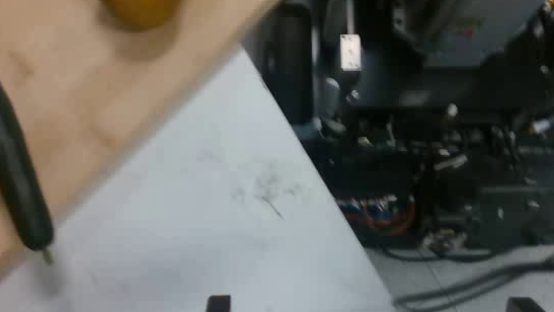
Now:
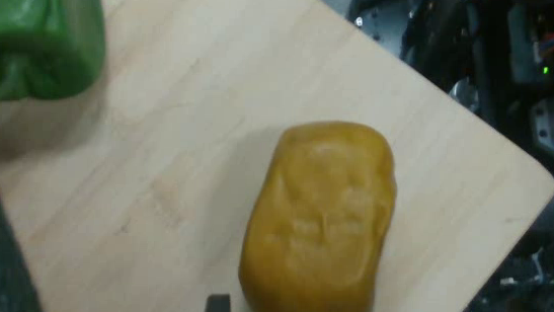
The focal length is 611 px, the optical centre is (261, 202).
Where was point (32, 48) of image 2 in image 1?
out of view
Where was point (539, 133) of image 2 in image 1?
[396, 20]
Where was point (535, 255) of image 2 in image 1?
[389, 124]
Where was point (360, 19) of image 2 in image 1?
out of view
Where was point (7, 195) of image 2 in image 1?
out of view
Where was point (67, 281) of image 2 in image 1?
out of view
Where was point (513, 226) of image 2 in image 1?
out of view
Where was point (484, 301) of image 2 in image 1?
[345, 157]
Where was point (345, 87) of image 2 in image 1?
out of view
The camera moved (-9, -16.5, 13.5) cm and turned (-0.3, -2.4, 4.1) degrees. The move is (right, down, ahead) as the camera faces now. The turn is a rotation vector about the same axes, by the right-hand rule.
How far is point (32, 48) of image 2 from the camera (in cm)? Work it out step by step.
Same point in image 1: out of view, so can't triangulate
Estimated depth ≈ 24.5 cm
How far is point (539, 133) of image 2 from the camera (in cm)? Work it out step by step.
Same point in image 1: (396, 20)
Lens distortion: small
Without the rotation = (396, 20) rotated by (0.3, 2.4, -4.1) degrees = (410, 4)
Parallax in x = 410 − 539 = -129 px
Pixels from centre = 410 − 261 = 149 px
Depth = (focal length × move right − pixels from centre × move ahead) ÷ parallax = (611 × (-9) − 149 × 13.5) ÷ (-129) = (-5499 − 2011.5) ÷ (-129) = -7510.5 ÷ (-129) = 58.2 cm
